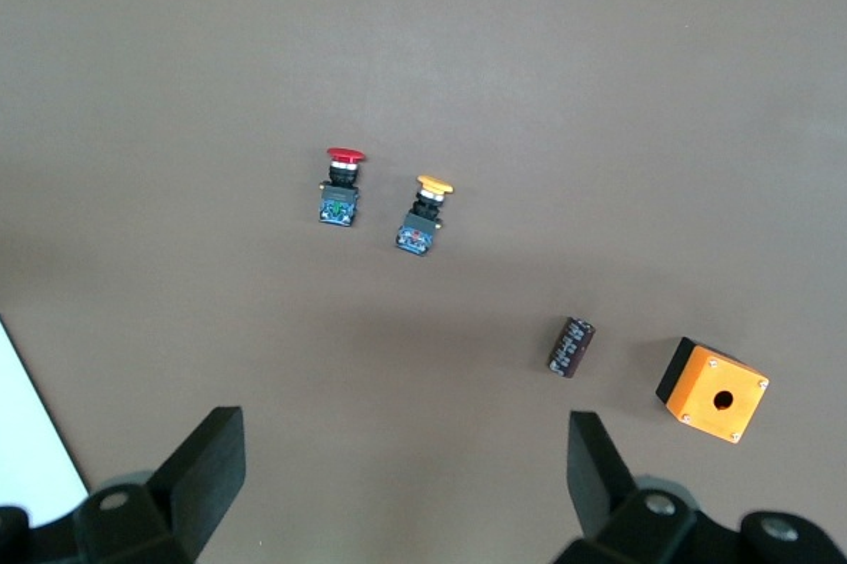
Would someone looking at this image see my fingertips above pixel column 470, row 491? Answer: yes
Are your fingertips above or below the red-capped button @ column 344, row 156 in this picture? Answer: below
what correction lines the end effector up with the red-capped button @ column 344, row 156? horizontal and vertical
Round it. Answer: 9 cm to the left; 8 cm up
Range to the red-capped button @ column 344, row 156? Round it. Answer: 57 cm
